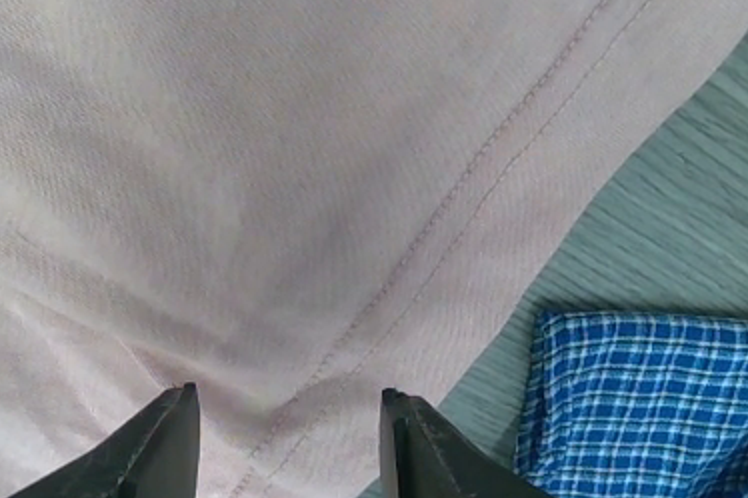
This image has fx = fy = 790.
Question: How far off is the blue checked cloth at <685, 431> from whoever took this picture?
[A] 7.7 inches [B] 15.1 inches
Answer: A

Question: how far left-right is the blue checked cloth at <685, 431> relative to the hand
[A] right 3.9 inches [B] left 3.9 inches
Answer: A

